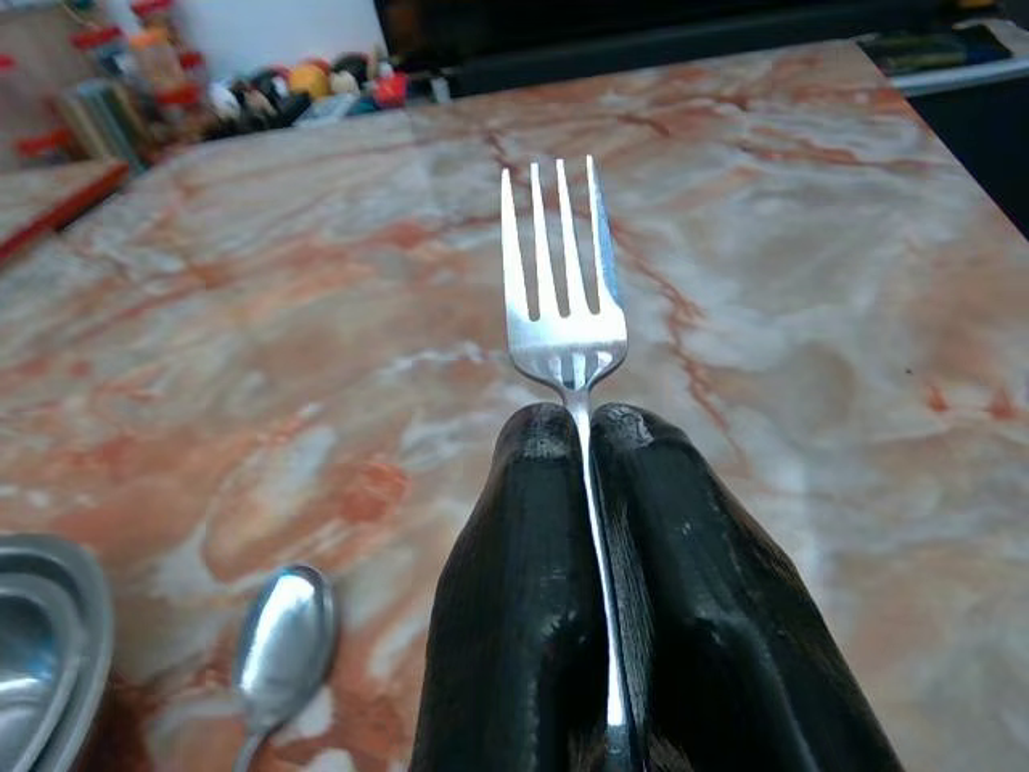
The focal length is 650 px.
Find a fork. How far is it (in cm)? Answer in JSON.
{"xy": [569, 349], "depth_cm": 12.3}
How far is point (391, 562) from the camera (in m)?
0.282
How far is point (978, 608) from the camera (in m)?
0.217
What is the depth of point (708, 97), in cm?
64.8
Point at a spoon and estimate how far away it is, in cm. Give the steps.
Position in the image: (291, 626)
Edges: (236, 661), (324, 679)
Size in pixels = √((324 - 236)² + (679 - 661)²) = 90 px
Physical size ≈ 3.4 cm
Depth = focal length × physical size / size in pixels = 650 × 3.4 / 90 = 24.6 cm
